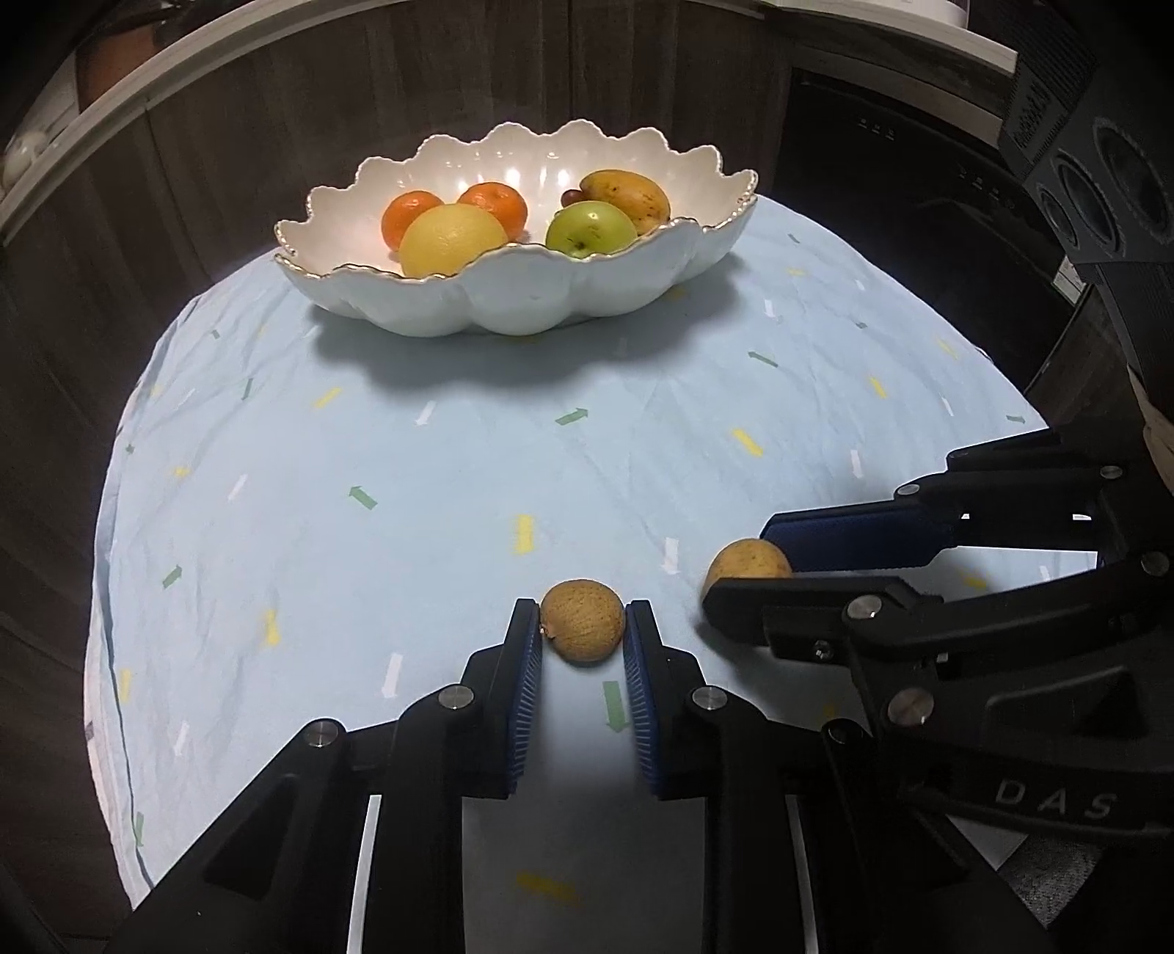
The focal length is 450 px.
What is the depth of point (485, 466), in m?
0.165
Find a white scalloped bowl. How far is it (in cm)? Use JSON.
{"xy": [523, 286], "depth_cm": 14.6}
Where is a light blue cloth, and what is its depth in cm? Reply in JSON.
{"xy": [332, 505], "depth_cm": 15.4}
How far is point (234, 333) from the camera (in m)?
0.227
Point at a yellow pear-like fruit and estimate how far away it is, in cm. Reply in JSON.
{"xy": [580, 614], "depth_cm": 11.0}
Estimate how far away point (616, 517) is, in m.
0.151
